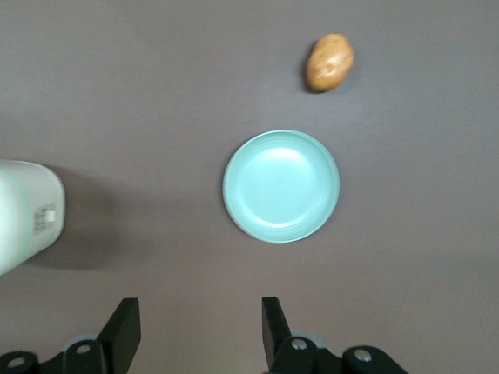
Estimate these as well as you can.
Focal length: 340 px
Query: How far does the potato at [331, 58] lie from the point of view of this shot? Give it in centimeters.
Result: Approx. 53.2 centimeters.
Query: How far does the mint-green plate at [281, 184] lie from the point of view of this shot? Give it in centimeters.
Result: Approx. 60.0 centimeters.
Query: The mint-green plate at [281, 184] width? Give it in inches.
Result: Approx. 8.0 inches.
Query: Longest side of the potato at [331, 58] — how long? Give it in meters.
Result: Approx. 0.096 meters.
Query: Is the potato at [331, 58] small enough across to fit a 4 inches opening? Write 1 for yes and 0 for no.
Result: 1
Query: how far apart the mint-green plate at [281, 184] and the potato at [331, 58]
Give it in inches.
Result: Approx. 8.8 inches.
